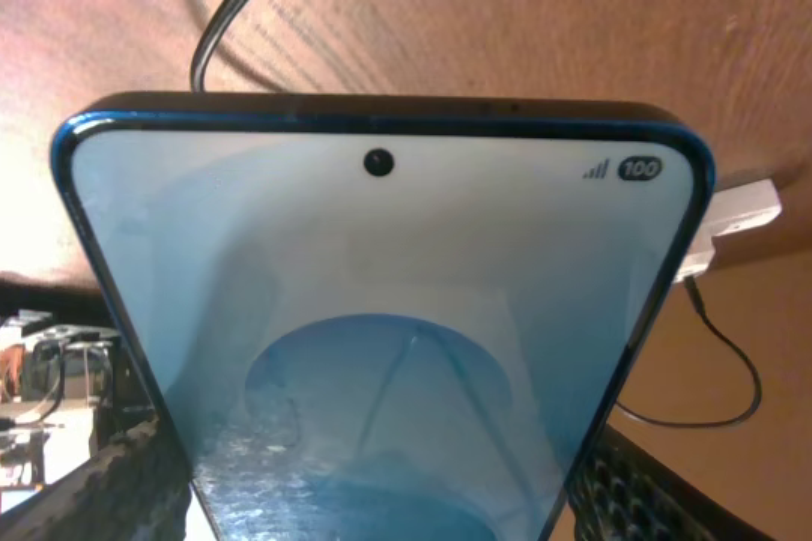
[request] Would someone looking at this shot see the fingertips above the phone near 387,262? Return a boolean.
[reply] False.
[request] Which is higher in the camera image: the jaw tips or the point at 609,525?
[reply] In the camera image, the jaw tips appear higher than the point at 609,525.
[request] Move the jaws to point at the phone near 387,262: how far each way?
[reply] Jog 0.0 cm right and 4.4 cm up.
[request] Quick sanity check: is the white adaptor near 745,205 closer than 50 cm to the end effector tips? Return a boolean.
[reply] true
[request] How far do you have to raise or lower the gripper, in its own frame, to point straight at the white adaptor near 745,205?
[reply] Move the gripper 5.2 cm down.
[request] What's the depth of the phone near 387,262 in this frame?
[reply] Its depth is about 6.6 cm.
